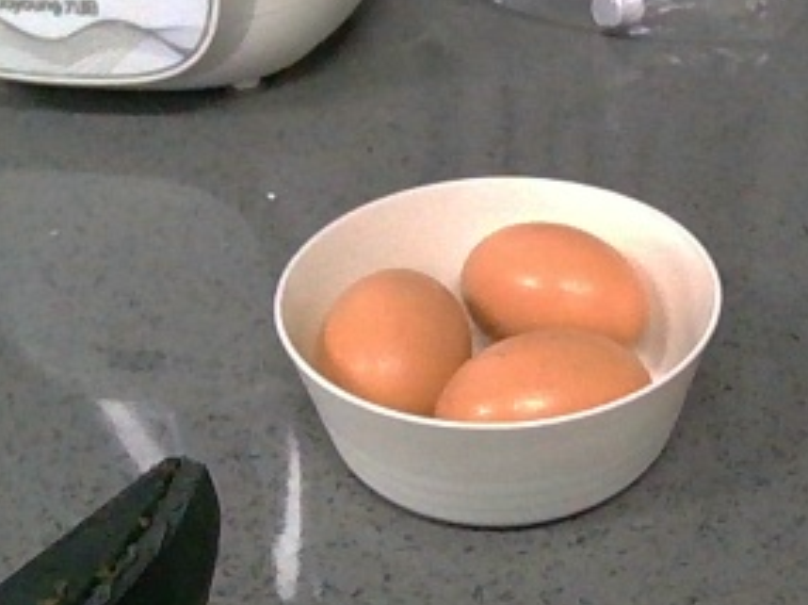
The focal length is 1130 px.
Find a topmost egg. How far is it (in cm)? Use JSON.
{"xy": [532, 278], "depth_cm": 32.7}
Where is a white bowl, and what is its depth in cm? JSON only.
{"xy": [524, 470], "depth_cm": 27.1}
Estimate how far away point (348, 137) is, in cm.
49.5
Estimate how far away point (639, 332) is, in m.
0.326
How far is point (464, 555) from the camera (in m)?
0.282
